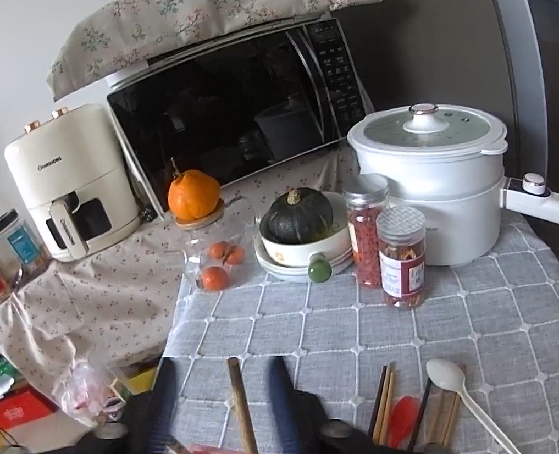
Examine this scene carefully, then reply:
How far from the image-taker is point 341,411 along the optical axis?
1.007 ft

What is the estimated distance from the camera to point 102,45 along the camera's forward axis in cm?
41.4

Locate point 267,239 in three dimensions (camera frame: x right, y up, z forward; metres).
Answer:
(-0.018, -0.018, 0.497)

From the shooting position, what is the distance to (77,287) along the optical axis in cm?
59.7

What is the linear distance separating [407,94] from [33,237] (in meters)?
0.91

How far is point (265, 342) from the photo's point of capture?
0.42 m

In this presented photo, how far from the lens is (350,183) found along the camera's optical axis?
16.24 inches

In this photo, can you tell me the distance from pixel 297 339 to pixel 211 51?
46.7cm

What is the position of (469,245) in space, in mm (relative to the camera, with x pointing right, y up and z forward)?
(260, -15, 409)

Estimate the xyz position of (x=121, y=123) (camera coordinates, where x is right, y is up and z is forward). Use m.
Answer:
(-0.250, 0.179, 0.497)

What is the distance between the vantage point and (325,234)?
0.49 m

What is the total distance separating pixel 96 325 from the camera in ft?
2.05

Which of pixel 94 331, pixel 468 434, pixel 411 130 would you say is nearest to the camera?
pixel 468 434

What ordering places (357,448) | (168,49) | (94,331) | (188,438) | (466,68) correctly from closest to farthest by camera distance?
(357,448)
(188,438)
(168,49)
(466,68)
(94,331)

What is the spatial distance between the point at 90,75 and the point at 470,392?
628mm

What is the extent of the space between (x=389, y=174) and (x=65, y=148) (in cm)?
54.3

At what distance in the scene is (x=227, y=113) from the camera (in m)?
0.56

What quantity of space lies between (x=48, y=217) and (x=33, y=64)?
0.45m

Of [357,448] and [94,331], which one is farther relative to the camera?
[94,331]

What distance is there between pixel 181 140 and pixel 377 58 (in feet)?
1.80

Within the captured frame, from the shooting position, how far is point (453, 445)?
0.778 feet

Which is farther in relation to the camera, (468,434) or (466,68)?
(466,68)
